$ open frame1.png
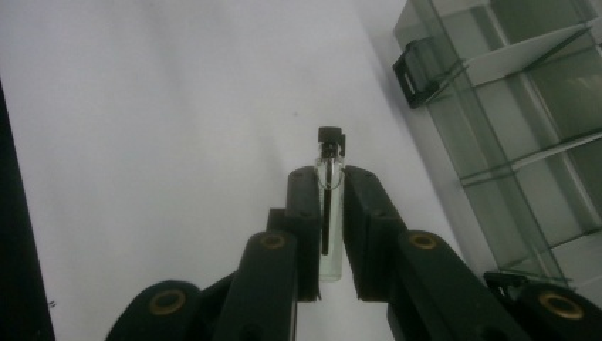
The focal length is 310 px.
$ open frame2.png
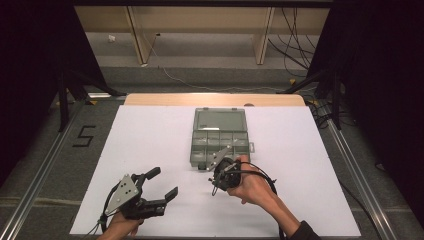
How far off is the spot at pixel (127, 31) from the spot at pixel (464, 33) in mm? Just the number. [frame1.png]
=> 195
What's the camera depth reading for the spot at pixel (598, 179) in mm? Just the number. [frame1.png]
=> 157
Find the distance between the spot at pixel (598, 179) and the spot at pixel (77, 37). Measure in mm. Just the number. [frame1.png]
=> 289
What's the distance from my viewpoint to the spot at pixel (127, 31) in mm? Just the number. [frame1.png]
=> 173
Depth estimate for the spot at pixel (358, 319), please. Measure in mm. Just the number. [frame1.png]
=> 150
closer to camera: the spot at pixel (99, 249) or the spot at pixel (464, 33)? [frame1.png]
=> spot at pixel (99, 249)
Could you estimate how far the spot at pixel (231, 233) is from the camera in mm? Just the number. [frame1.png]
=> 156
